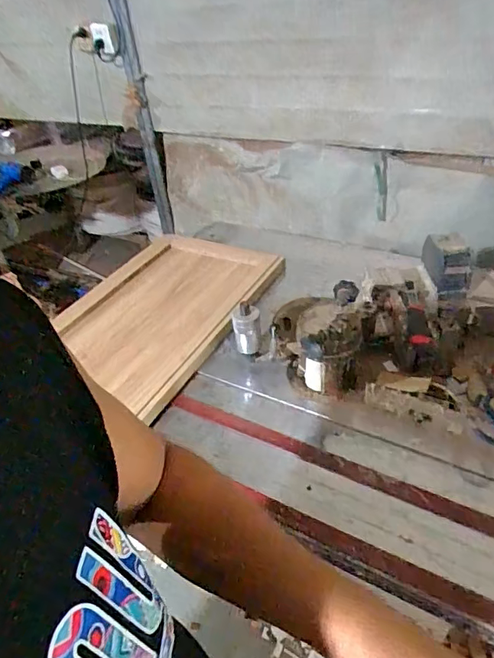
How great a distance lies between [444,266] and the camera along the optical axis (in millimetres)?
1076

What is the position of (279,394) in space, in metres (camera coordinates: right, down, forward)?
(0.061, 0.126, 0.905)

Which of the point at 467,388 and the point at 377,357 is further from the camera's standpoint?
the point at 377,357

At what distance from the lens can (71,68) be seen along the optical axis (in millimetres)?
1529

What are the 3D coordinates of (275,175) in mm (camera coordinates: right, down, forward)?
(96, -514, 1591)

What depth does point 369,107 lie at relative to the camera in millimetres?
1414

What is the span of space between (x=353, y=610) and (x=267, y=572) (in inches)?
3.11

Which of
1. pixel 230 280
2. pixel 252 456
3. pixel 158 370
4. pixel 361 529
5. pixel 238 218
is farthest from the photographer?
pixel 238 218

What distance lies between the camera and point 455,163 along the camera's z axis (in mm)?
1378

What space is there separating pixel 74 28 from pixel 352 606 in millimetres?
1661

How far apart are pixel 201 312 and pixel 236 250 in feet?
0.670

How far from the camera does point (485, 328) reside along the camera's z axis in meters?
1.005

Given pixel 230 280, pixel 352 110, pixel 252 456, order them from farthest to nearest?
pixel 352 110 > pixel 230 280 > pixel 252 456

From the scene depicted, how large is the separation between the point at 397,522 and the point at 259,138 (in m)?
1.230

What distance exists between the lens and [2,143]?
2.267m

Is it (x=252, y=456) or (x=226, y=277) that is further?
(x=226, y=277)

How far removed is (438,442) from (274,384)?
31.0 centimetres

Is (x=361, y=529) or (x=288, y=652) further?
(x=288, y=652)

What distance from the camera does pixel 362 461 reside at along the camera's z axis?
0.806 m

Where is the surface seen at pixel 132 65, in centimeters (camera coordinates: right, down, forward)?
(-34.7, -79.4, 143.1)

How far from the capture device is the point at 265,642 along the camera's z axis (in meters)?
1.323

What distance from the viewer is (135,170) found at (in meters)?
2.401

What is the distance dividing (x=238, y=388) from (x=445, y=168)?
37.96 inches
